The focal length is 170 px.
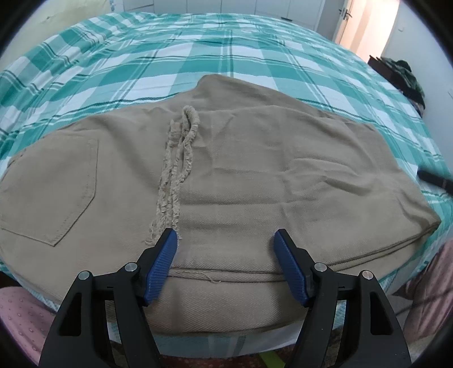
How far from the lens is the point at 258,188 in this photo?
5.31 inches

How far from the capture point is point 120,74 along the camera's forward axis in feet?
0.852

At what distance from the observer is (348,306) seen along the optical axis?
5.6cm

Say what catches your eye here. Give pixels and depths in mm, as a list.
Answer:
- checked bedspread (170, 65): 274 mm

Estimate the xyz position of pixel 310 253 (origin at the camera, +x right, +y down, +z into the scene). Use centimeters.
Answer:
(6.1, 4.7, 10.7)

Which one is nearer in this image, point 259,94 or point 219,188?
point 219,188

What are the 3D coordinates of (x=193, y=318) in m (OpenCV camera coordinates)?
(-0.019, 0.077, 0.081)

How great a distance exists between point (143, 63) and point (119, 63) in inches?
3.25

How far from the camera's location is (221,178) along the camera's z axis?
139mm

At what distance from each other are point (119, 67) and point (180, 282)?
43.9 cm

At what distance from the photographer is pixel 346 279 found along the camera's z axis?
6.4 cm

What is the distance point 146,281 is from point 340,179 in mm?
173

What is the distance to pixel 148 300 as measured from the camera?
0.060 metres

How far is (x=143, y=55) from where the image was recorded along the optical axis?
305 millimetres

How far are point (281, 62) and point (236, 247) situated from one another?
40.6 cm

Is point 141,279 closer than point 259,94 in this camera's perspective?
Yes

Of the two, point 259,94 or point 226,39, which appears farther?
point 226,39

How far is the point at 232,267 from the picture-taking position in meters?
0.100
